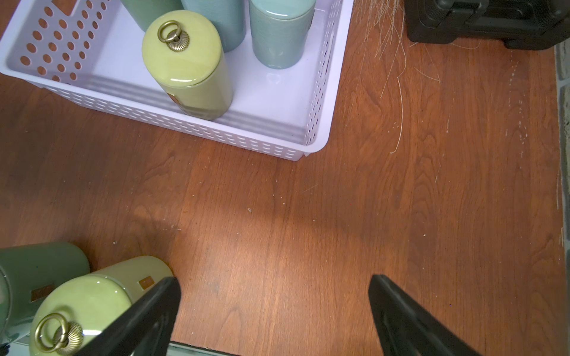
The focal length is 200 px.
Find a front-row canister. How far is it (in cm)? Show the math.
Pixel: (184, 62)
Edges: (152, 76), (224, 56)
Apparent size = √((224 - 152)² + (76 - 56)²) = 75 px
Real size ≈ 7.2 cm
Depth = focal length × real size / apparent size = 200 × 7.2 / 75 = 19.2 cm
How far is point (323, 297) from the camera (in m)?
0.250
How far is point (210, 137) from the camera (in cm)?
25.6
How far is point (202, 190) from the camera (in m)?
0.263
